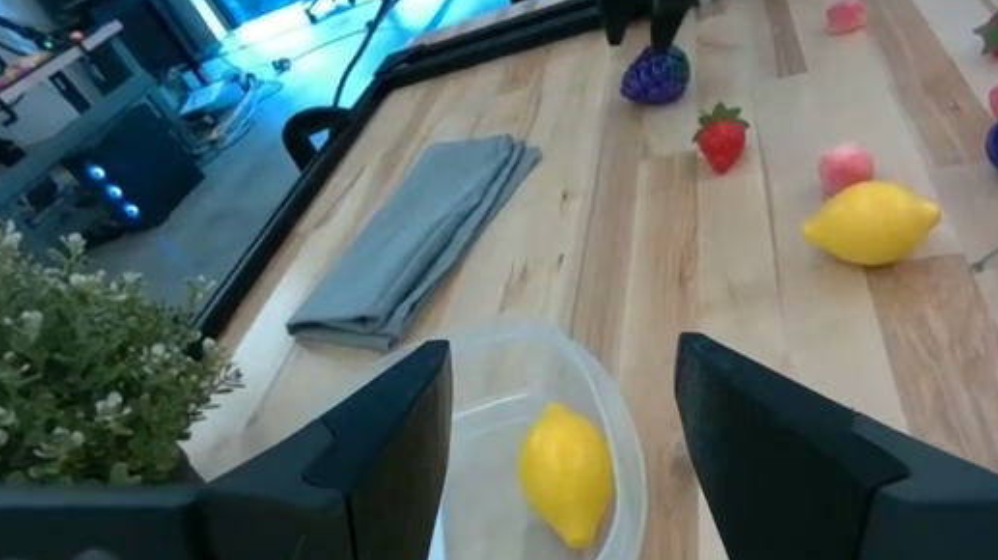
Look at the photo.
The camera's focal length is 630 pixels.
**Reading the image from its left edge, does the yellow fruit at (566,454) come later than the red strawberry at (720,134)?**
no

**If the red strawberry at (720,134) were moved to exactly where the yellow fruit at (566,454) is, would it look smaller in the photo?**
no

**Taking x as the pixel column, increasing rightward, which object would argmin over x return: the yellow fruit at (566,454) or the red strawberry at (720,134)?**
the yellow fruit

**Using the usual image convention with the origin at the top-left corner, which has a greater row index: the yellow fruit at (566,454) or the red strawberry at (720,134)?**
the yellow fruit

